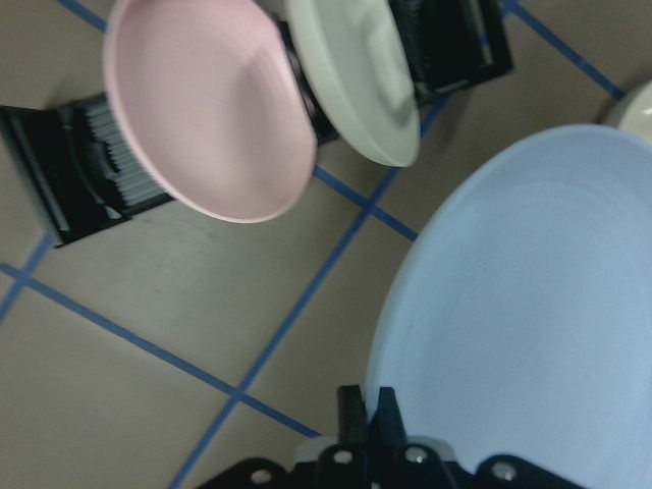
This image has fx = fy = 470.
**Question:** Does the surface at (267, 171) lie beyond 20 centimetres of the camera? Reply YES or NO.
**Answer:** YES

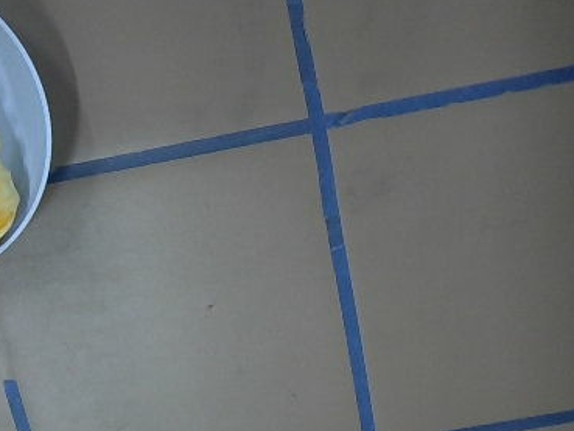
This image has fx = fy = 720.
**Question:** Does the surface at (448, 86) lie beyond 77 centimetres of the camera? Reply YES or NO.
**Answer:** NO

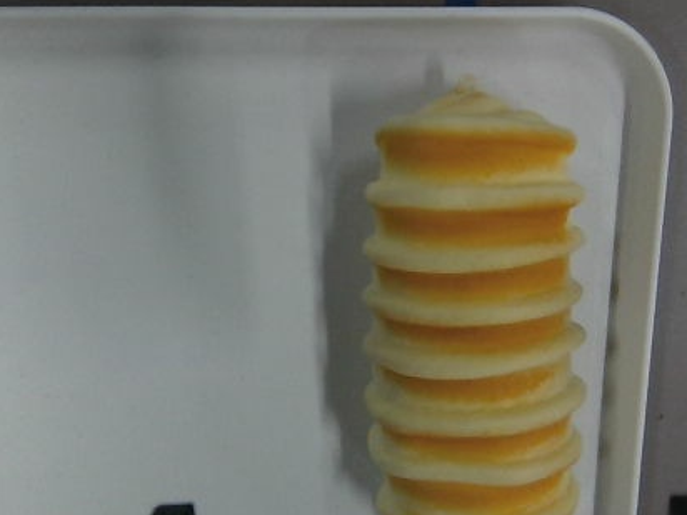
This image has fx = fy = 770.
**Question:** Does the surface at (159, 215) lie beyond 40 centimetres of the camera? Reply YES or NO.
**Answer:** NO

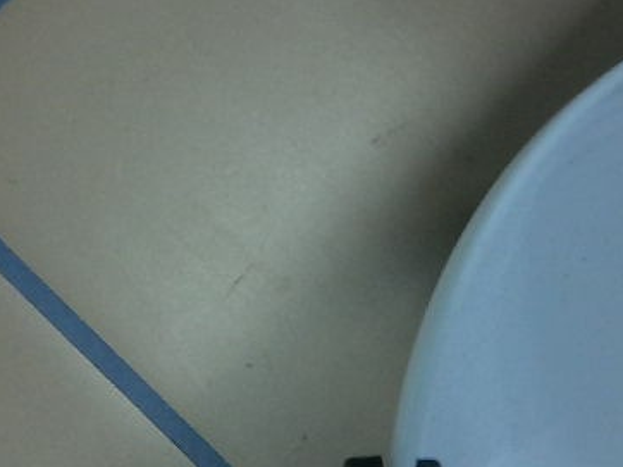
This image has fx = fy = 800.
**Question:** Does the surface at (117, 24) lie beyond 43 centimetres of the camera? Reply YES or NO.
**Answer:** NO

